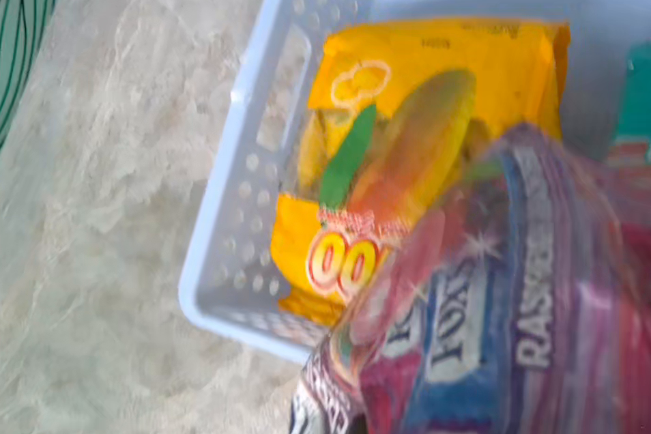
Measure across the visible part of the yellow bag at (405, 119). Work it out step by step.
Real size: about 16.0 cm
Endpoints: (274, 225), (526, 22)
Size in pixels = sqrt((526 - 274)^2 + (225 - 22)^2) = 324 px
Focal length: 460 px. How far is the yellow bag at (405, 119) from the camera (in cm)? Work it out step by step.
Depth = focal length * real size / size in pixels = 460 * 16.0 / 324 = 22.7 cm
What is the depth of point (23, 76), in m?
0.527
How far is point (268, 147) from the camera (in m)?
0.277
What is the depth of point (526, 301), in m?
0.073
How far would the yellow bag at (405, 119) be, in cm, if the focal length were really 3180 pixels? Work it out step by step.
Depth = focal length * real size / size in pixels = 3180 * 16.0 / 324 = 157.0 cm
